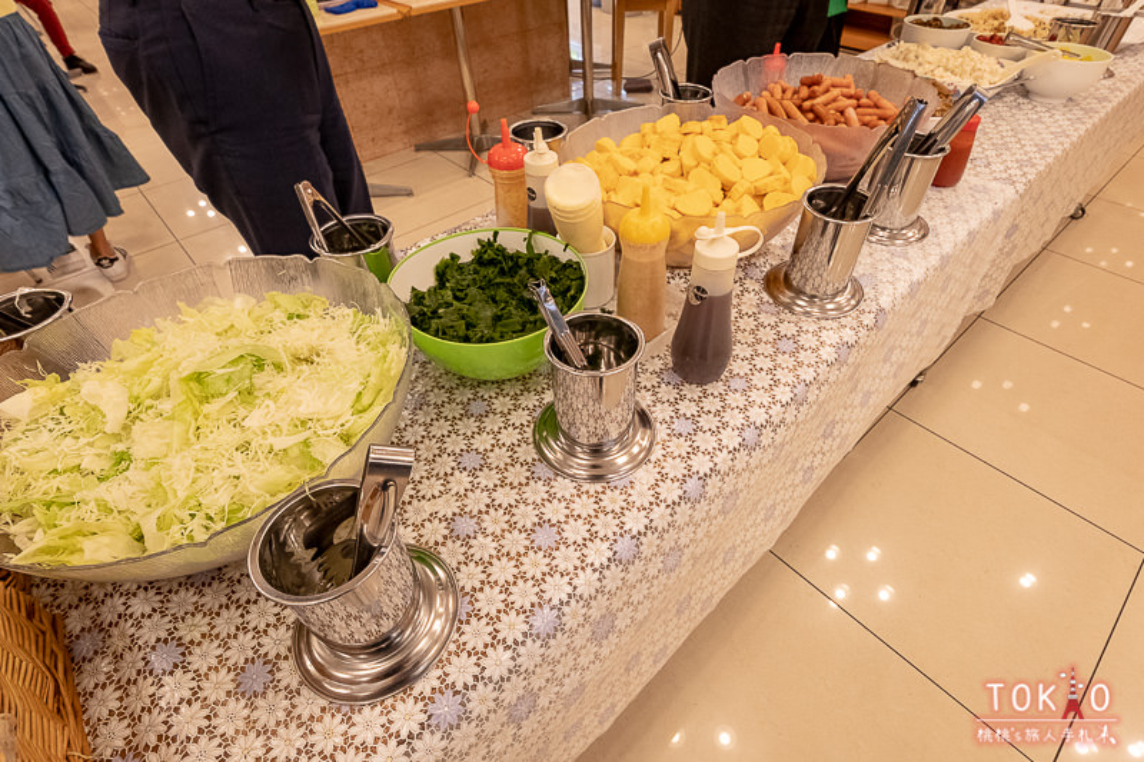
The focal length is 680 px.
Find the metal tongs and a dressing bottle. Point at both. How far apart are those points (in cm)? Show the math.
Metal tongs: pixel (379, 501), depth ≈ 55.6 cm
Dressing bottle: pixel (708, 305), depth ≈ 80.6 cm
Gap in the image plane ≈ 37.0 cm
Depth gap = 80.6 − 55.6 = 25.0 cm
Total distance = √(gap in the image plane² + depth gap²) = √(37.0² + 25.0²) = 44.7 cm
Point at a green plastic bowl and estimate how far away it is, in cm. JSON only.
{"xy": [478, 353], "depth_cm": 79.0}
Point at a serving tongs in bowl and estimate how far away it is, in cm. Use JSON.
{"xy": [873, 160], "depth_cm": 89.0}
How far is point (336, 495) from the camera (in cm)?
60.4
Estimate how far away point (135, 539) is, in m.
0.633
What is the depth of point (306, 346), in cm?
76.5
